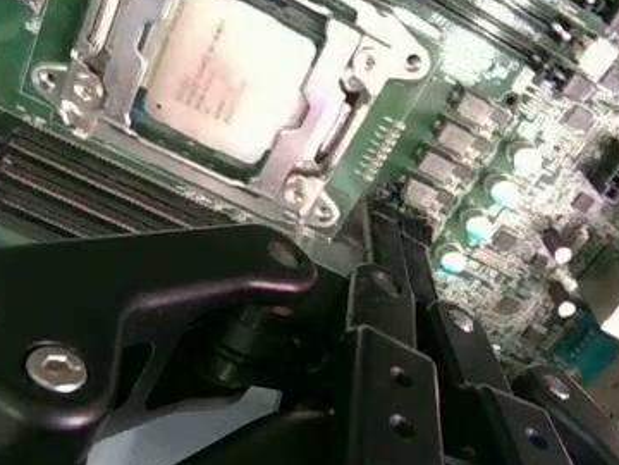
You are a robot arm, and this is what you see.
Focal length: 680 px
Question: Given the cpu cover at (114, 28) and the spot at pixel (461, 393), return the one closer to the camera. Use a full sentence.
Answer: Comparing the cpu cover at (114, 28) and the spot at pixel (461, 393), the smaller distance from the camera belongs to the spot at pixel (461, 393).

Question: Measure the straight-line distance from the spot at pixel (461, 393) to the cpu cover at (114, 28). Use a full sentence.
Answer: The straight-line distance between the spot at pixel (461, 393) and the cpu cover at (114, 28) is 146 mm.

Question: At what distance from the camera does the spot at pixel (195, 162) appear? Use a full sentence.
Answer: Along the camera's viewing axis, the spot at pixel (195, 162) is 214 mm out.

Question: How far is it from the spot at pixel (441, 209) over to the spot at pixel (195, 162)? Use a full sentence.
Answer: Taking depth into account, the spot at pixel (441, 209) and the spot at pixel (195, 162) are 81 mm apart.

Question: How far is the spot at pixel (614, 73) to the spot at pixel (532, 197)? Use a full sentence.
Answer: The spot at pixel (614, 73) and the spot at pixel (532, 197) sit about 45 mm from each other.

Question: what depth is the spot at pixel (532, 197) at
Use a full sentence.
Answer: The spot at pixel (532, 197) sits 221 mm from the camera.

